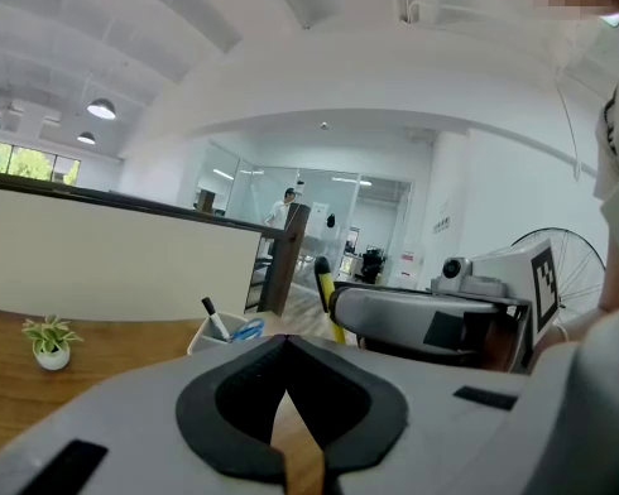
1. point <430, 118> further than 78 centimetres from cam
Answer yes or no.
Yes.
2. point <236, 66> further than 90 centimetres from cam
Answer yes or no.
Yes.
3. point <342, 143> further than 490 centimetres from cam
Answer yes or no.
No.
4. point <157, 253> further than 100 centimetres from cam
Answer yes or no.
No.
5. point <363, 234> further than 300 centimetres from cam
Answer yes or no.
Yes.
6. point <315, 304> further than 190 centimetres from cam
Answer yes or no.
Yes.
